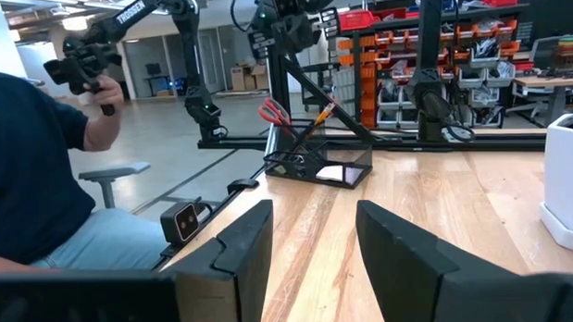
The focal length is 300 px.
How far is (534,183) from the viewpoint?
0.497 m

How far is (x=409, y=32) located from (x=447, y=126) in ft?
5.615

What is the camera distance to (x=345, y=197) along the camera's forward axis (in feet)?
1.717

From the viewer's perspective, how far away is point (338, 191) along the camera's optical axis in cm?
54.6

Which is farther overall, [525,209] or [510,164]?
[510,164]

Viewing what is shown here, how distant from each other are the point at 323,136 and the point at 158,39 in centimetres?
505.9

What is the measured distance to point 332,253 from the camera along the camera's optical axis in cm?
38.1

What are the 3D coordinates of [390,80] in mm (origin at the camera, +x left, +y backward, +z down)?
(-794, -2290, -621)

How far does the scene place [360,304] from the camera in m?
0.302

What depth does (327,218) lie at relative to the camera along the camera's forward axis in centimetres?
46.4

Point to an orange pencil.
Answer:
(323,113)

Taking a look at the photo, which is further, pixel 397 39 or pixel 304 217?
pixel 397 39

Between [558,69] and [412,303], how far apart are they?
279.9 centimetres

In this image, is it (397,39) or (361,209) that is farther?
(397,39)

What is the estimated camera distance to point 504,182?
51.1cm

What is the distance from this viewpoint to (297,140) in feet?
2.207

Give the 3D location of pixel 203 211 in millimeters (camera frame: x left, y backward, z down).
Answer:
(147, -526, 89)

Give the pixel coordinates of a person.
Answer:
(34, 178)

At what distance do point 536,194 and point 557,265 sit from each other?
7.07 inches
